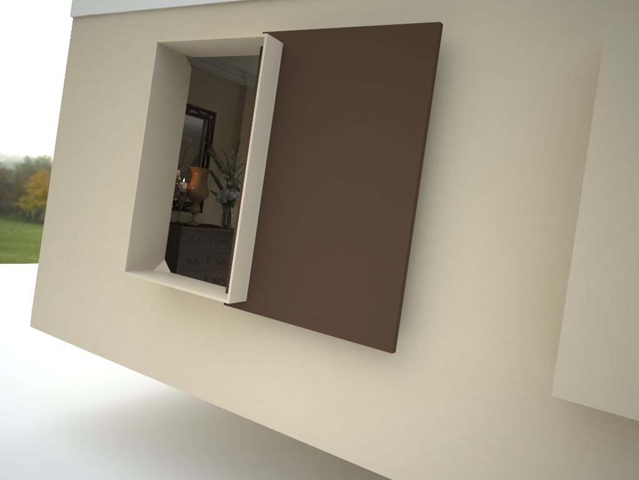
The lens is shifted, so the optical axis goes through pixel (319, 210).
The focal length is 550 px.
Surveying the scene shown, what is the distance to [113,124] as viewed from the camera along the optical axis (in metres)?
3.75

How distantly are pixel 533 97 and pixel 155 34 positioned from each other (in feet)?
7.97

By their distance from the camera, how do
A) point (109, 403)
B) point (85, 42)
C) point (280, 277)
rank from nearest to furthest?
point (280, 277)
point (85, 42)
point (109, 403)

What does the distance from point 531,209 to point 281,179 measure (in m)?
1.21

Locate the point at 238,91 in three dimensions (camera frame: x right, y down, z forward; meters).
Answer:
(-0.84, -1.22, 5.67)

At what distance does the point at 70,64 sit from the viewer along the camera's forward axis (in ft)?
13.3

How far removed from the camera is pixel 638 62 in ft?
6.17

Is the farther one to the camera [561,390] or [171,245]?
[171,245]

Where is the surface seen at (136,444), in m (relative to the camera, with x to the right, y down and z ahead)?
(-1.34, 1.70, 4.04)

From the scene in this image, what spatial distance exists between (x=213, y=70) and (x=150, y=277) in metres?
2.77

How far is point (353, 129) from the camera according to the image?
262 centimetres

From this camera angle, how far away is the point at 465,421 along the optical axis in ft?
7.80

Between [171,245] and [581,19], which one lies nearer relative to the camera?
[581,19]

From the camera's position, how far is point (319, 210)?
2.69 meters

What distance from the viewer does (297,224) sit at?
275 centimetres

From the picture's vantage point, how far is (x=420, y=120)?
244cm

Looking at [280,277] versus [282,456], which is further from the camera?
[282,456]

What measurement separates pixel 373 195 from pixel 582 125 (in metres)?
0.91

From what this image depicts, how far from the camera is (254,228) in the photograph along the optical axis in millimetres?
2870

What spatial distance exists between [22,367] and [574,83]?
5253mm

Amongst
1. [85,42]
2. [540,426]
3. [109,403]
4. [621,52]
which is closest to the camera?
[621,52]

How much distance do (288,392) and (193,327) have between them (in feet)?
2.42

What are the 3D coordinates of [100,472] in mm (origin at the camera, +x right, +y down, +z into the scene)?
(-1423, 1697, 3586)
